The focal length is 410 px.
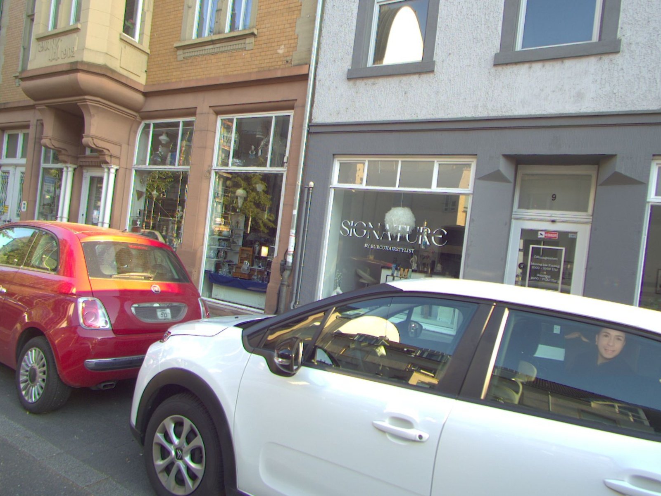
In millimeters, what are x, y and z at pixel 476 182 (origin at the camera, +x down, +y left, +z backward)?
(-886, -2084, -5770)

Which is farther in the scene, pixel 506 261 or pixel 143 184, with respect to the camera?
pixel 143 184

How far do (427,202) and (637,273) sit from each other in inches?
214

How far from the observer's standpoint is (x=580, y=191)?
568 cm

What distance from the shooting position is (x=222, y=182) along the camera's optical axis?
28.7ft

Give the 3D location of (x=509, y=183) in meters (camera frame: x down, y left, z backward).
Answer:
(-0.86, -2.50, -5.67)

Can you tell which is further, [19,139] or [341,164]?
[19,139]

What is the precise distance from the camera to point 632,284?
483 cm

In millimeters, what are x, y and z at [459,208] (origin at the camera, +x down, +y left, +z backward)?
(-944, -3250, -10205)

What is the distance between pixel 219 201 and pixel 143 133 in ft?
9.51

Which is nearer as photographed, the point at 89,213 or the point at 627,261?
the point at 627,261

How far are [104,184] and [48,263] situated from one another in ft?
21.6

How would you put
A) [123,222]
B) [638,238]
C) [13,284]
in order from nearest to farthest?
[13,284]
[638,238]
[123,222]

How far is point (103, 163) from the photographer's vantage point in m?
9.40

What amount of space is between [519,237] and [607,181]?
1.30m

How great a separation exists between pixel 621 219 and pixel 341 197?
419 centimetres

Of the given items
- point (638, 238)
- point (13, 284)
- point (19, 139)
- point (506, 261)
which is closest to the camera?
point (13, 284)

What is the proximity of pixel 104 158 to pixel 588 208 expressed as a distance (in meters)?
9.50

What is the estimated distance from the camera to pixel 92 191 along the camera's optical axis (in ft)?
34.8

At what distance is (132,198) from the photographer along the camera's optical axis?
972 centimetres

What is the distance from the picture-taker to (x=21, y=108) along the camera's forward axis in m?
12.0

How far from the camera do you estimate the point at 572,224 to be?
5.67 meters

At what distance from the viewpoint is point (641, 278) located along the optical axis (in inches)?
191
